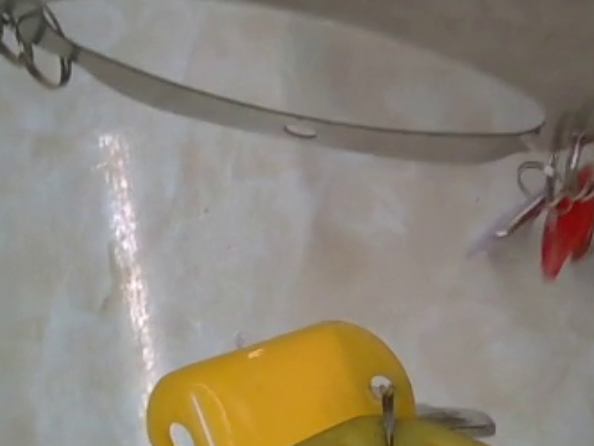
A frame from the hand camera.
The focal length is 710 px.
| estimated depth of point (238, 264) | 26.2 cm |
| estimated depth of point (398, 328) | 24.6 cm |
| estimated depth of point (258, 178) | 26.7 cm |
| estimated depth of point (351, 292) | 25.2 cm |
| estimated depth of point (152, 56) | 28.6 cm |
